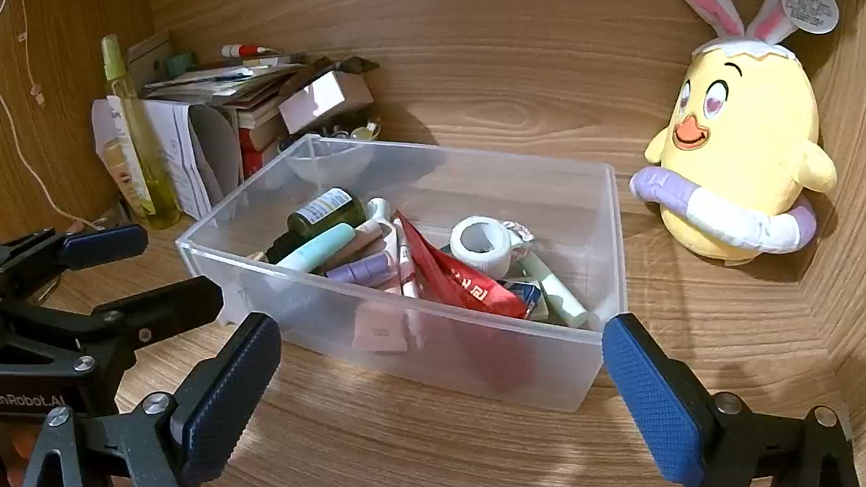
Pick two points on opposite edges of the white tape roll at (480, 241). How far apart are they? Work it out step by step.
Actual span: about 4.1 cm
Edges: (454, 228), (511, 258)
Span in the image = sqrt((511 - 454)^2 + (258 - 228)^2) = 64 px
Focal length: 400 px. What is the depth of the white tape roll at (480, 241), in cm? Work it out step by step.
Depth = focal length * actual span / span in the image = 400 * 4.1 / 64 = 25.6 cm
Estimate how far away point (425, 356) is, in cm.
19.9
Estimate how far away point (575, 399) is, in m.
0.19
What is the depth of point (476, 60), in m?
0.38
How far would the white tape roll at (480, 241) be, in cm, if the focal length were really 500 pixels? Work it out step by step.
Depth = focal length * actual span / span in the image = 500 * 4.1 / 64 = 32.0 cm
